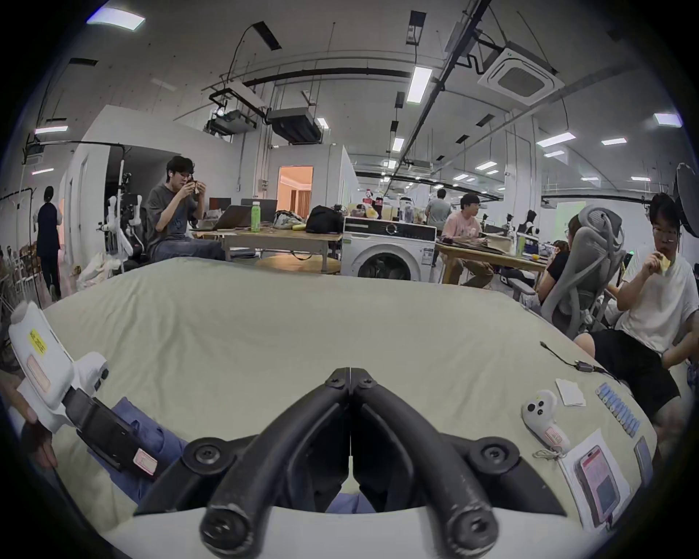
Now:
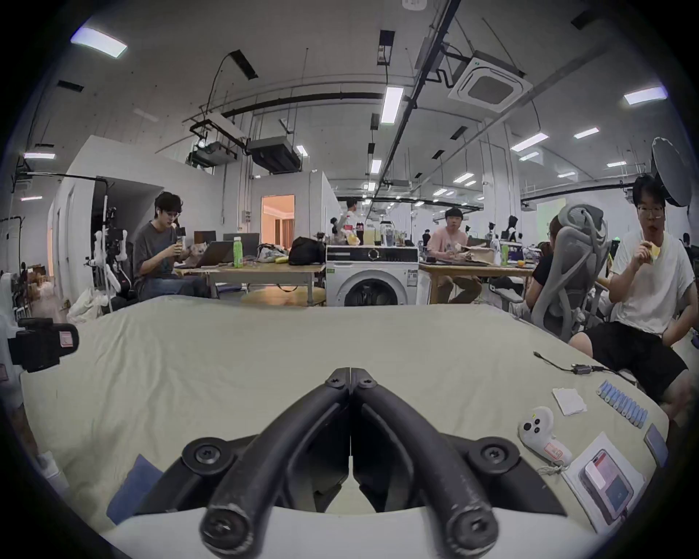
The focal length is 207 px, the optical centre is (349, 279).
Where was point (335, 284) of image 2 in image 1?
[351, 254]
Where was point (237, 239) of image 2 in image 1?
[256, 204]
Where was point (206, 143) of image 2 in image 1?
[226, 111]
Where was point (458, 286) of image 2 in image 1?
[470, 271]
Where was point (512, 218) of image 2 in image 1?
[531, 213]
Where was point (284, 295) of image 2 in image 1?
[298, 263]
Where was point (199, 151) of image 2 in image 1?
[218, 119]
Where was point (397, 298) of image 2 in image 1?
[410, 274]
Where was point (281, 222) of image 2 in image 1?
[297, 193]
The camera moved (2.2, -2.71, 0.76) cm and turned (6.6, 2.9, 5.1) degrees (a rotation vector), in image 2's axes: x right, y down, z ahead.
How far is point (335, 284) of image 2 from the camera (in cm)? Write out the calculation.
In image 1: (351, 254)
Lens distortion: small
Corrected for the turn = (351, 254) rotated by (-6.6, -2.9, -5.1) degrees = (339, 278)
Shift in y = 278 - 284 = -6 px, too small to triangulate
Depth ≈ 128.6 cm
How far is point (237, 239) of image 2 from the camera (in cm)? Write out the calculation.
In image 1: (256, 204)
Lens distortion: too large to triangulate
Depth ≈ 106.4 cm
